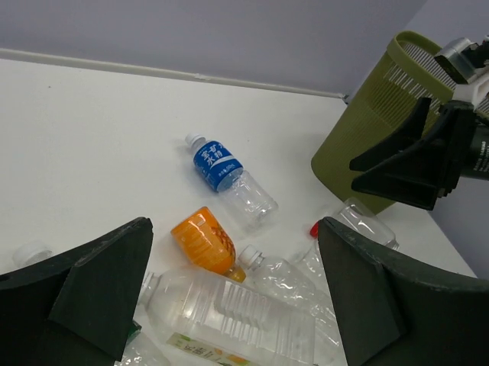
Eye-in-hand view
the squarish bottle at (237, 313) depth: 338 millimetres
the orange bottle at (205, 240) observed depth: 392 millimetres
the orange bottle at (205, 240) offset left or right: left by 47 millimetres
